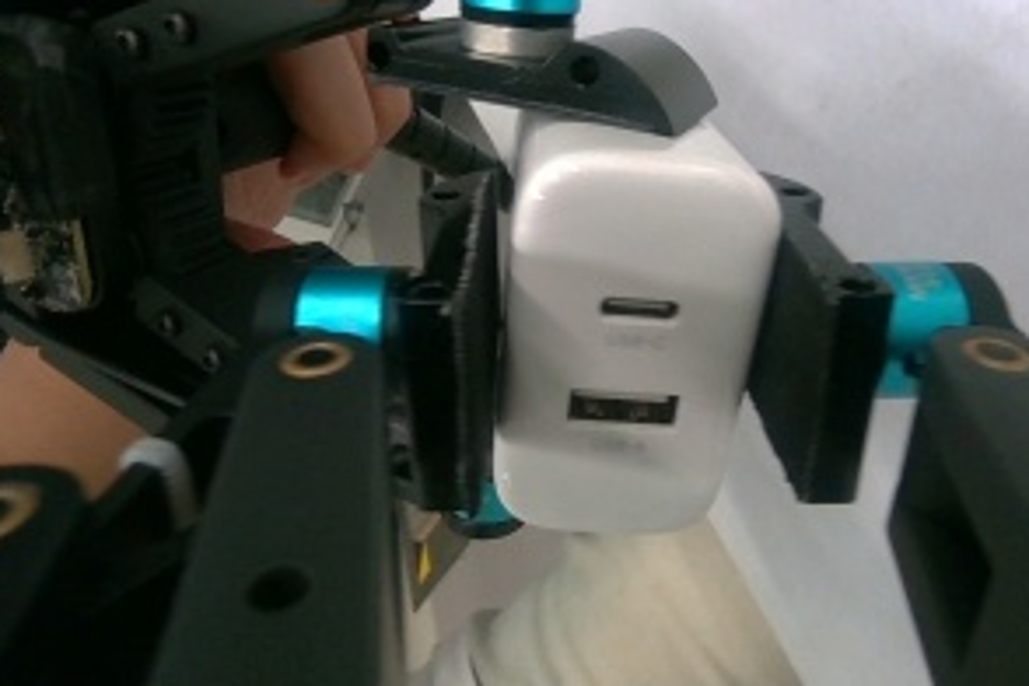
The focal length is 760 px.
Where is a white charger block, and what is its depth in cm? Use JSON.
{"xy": [642, 211], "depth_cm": 7.7}
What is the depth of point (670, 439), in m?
0.089
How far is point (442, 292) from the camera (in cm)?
8.0
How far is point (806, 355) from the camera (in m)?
0.077
